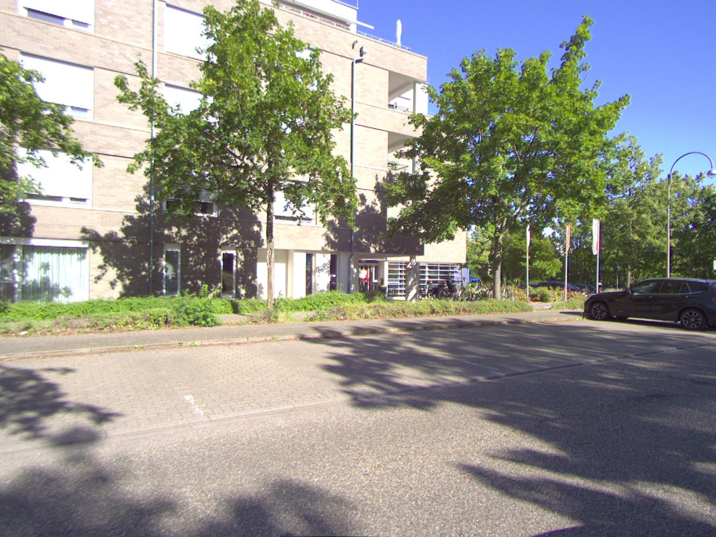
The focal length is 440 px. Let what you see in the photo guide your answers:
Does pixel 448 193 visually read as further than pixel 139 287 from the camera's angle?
Yes

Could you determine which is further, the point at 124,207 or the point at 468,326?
the point at 124,207

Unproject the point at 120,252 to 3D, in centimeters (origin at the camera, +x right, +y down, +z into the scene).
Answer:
(-840, -54, 1513)

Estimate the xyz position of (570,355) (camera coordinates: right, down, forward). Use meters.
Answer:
(4.04, 1.59, 8.65)

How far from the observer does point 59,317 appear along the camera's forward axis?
9425 mm

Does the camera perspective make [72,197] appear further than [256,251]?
No

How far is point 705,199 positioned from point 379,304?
33.8 metres

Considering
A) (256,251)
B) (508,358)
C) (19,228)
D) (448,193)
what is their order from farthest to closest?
1. (256,251)
2. (448,193)
3. (19,228)
4. (508,358)

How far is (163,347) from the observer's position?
8203 mm

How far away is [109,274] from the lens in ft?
48.9

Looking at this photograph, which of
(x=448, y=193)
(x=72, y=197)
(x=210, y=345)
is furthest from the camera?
(x=448, y=193)

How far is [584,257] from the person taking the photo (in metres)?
46.1

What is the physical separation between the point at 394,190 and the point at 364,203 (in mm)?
3979

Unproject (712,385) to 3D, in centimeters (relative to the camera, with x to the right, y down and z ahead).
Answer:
(482, 154, 629)

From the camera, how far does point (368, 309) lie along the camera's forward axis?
13817 millimetres

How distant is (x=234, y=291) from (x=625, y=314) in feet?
48.3

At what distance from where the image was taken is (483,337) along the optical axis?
1042 centimetres

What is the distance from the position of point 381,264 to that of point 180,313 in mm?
19484

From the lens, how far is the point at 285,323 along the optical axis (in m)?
11.2

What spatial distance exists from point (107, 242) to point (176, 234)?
233cm

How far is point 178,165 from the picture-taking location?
36.7 ft

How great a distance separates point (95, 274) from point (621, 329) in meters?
16.5

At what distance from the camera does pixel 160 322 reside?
1052 centimetres
